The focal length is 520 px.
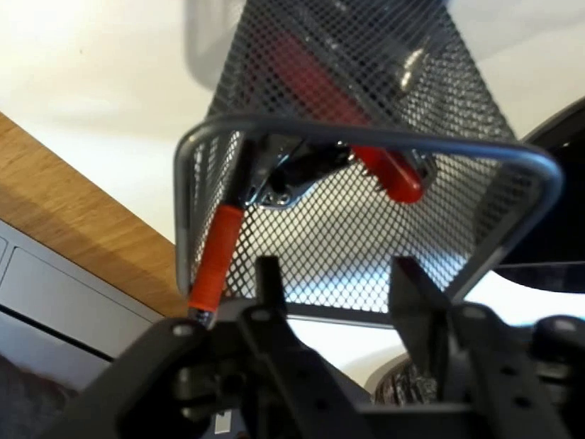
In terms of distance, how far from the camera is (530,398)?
0.305ft

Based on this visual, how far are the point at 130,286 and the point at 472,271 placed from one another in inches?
73.28

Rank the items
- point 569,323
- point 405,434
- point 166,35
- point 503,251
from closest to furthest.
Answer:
point 405,434
point 569,323
point 503,251
point 166,35

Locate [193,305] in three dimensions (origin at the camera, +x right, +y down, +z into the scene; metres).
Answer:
(-0.034, 0.030, 0.176)

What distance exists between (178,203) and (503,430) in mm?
94

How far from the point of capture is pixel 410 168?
0.186 metres

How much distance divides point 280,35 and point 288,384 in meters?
0.121

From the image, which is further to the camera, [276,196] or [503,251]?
[276,196]

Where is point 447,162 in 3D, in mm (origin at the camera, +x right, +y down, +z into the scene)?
(54, -20, 189)

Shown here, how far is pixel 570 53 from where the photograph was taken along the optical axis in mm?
241

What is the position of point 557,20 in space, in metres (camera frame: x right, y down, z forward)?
(0.108, -0.081, 0.228)

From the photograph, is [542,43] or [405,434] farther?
[542,43]

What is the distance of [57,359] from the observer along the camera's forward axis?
1547 millimetres

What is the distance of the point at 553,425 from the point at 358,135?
0.238ft

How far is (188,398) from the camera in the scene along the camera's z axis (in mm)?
114

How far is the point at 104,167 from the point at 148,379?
220 mm

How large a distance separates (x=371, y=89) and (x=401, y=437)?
106 millimetres

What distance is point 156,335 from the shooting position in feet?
0.375

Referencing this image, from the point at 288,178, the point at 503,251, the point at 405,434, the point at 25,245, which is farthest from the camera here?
the point at 25,245

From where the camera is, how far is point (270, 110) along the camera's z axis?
145mm

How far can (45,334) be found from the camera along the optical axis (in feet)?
5.076

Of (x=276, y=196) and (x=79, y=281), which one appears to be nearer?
(x=276, y=196)

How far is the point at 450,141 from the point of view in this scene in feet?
0.420
